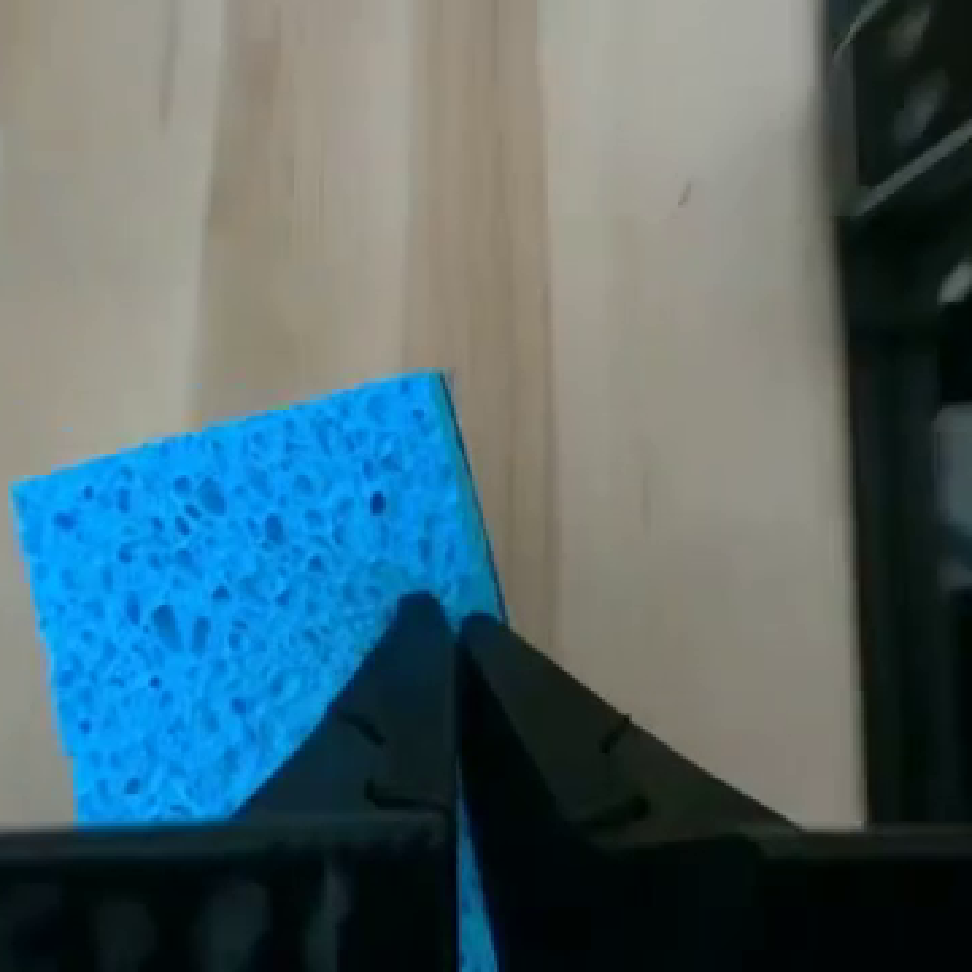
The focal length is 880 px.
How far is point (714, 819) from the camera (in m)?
0.06
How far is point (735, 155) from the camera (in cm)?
19.3
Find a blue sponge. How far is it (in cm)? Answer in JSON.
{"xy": [228, 544], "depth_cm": 11.2}
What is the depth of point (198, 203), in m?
0.19
